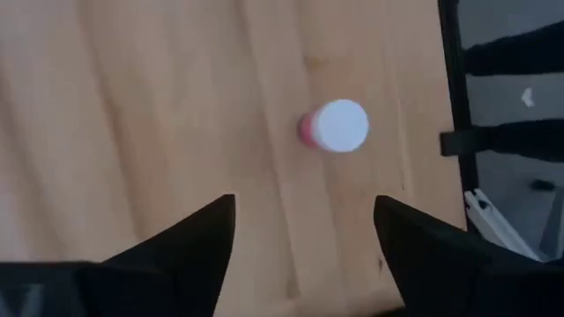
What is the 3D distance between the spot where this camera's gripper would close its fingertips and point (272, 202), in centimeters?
17.7

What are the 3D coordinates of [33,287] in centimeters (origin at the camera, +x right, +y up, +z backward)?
(-3.0, -1.5, -3.4)

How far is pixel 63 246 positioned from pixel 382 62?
1.148 ft

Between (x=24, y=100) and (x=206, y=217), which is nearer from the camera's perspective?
(x=206, y=217)

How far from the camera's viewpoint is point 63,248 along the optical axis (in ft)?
0.83

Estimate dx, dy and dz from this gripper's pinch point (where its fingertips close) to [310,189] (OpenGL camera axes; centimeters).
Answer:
(1.7, -1.0, -18.0)

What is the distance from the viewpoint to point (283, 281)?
0.29 metres

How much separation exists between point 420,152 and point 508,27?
6.65 inches

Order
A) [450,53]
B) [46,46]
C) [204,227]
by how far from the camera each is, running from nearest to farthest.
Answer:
1. [204,227]
2. [46,46]
3. [450,53]

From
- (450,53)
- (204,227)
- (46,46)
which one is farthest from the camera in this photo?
(450,53)

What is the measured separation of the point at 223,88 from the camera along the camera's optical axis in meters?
0.27

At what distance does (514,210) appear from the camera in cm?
32.9

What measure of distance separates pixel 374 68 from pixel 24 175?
0.34 meters

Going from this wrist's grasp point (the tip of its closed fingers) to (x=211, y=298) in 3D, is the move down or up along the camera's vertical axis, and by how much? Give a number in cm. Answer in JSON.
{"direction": "down", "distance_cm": 2.0}

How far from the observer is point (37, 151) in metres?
0.25

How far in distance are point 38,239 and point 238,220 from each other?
0.18m

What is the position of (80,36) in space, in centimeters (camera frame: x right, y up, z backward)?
(-17.6, 10.8, -24.5)

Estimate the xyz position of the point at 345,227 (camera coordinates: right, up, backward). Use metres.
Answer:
(0.064, -0.070, -0.299)

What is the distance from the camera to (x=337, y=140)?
21.0 centimetres

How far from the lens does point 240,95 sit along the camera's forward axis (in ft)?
0.89

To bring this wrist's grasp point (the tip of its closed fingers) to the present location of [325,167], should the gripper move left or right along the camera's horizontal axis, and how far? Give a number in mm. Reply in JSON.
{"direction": "right", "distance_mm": 32}

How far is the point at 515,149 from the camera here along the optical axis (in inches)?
12.70

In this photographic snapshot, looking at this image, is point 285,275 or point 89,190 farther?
point 285,275

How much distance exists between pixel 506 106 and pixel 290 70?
249mm

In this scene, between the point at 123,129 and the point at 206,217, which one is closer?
the point at 206,217

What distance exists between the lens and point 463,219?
32.1cm

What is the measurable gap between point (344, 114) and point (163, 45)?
175 millimetres
